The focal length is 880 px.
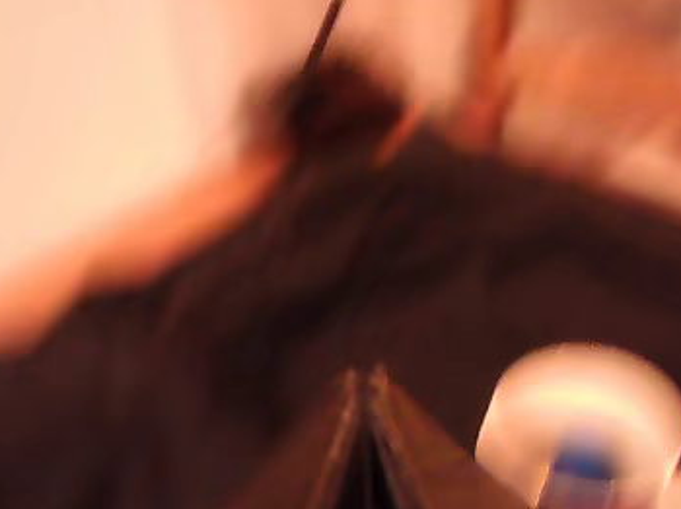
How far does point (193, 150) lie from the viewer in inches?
31.93

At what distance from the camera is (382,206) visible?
0.648m

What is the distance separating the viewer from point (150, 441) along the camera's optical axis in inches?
19.69

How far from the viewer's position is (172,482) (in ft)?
1.563

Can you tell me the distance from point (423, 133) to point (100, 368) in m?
0.324

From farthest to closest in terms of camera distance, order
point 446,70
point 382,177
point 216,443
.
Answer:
point 446,70, point 382,177, point 216,443

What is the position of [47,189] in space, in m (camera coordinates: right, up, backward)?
(-0.248, 0.055, -0.741)

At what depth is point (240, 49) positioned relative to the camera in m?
0.800

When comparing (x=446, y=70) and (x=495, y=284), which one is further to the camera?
(x=446, y=70)

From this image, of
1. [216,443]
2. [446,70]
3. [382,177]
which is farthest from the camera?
[446,70]

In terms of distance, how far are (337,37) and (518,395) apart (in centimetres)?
54.4

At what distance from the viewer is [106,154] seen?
0.763 m

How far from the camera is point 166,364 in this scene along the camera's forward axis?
54.7cm

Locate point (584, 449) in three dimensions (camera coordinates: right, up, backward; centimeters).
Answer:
(11.1, -8.9, -41.4)

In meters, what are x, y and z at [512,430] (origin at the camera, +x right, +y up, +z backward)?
(0.080, -0.082, -0.422)

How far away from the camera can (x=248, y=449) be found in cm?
48.6

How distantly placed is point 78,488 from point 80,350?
11.0 centimetres

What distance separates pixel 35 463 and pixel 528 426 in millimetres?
272

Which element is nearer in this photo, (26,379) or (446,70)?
(26,379)

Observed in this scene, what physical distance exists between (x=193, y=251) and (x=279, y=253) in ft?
0.209

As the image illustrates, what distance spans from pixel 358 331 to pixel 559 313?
12.1 cm

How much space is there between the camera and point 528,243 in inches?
23.37
